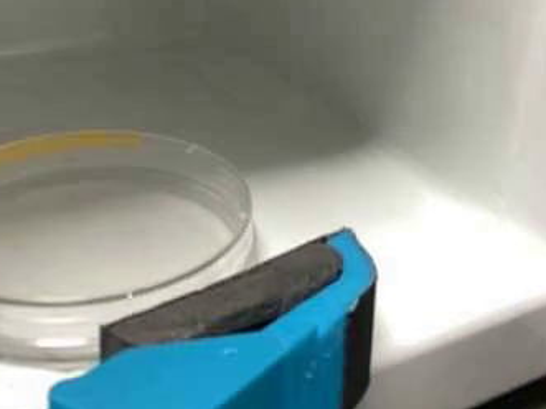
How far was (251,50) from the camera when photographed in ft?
1.23

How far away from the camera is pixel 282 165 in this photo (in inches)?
11.39

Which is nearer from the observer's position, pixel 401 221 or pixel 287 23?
pixel 401 221

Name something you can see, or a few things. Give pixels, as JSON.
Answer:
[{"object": "petri dish", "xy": [78, 236]}]

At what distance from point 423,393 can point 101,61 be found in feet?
0.84

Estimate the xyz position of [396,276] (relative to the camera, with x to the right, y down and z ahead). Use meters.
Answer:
(0.037, 0.021, 0.223)

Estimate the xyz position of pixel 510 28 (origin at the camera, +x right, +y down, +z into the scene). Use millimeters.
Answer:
(70, -52, 220)

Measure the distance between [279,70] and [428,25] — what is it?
111 millimetres

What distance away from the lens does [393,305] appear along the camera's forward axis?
20.9 cm

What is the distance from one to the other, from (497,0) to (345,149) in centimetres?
9.7

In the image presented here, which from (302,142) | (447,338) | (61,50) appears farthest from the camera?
(61,50)

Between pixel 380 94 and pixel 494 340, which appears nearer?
pixel 494 340

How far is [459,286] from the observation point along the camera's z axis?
0.719 ft

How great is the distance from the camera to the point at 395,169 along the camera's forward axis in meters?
0.29

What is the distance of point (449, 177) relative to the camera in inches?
10.30

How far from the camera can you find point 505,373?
0.734ft

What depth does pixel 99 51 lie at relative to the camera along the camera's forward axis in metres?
0.40

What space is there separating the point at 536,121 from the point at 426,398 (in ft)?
0.28
